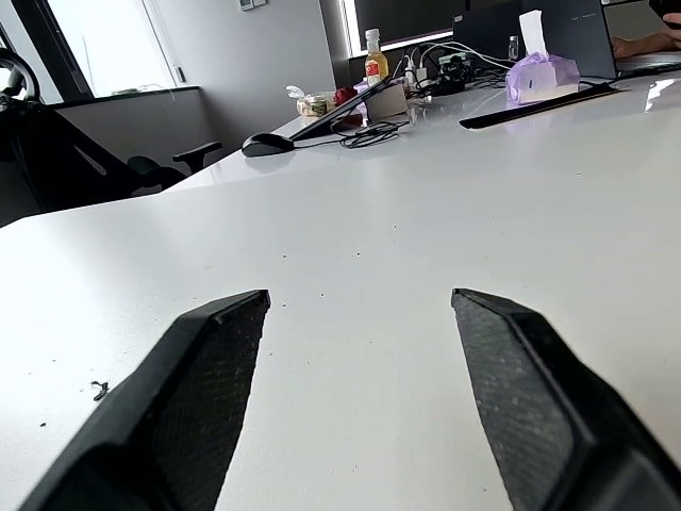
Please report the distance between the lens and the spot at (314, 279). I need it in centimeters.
22

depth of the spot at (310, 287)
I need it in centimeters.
21

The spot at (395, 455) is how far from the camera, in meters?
0.11

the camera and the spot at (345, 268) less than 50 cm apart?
Yes.

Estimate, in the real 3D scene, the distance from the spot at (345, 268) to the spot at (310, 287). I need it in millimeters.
29

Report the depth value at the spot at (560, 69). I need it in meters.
0.50

